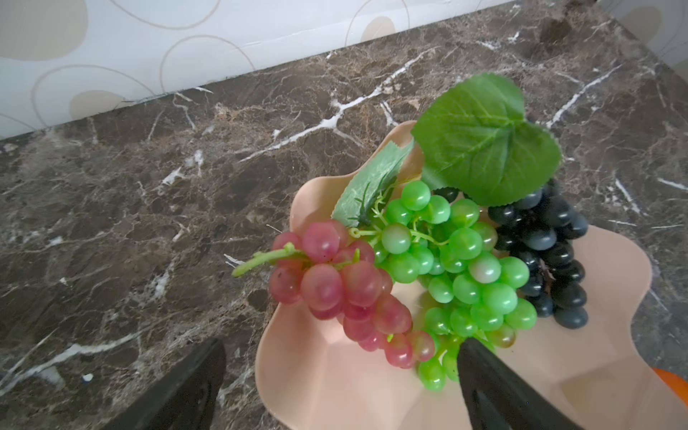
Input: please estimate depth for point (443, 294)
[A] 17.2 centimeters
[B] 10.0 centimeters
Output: A
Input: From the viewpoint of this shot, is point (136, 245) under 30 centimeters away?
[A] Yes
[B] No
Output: A
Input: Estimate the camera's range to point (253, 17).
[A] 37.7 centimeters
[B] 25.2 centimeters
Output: B
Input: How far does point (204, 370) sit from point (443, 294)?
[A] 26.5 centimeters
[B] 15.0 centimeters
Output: B
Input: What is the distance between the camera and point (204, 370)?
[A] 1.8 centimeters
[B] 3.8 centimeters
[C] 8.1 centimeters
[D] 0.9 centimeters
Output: C
